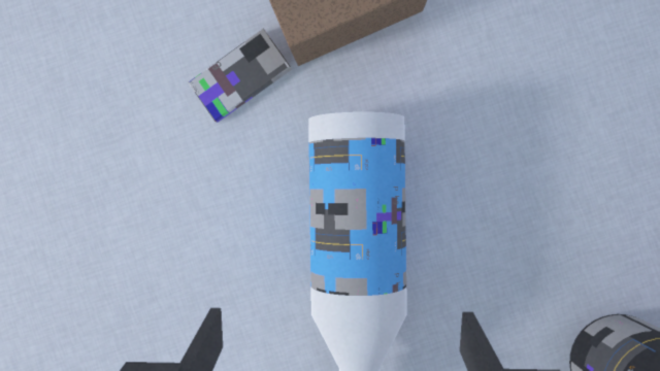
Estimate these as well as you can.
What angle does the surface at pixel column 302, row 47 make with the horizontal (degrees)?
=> 89
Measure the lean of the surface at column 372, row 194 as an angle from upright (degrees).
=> 73
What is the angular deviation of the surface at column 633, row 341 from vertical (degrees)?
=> 0
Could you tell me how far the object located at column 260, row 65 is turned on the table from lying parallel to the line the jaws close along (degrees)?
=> 36
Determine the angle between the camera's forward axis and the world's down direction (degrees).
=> 3
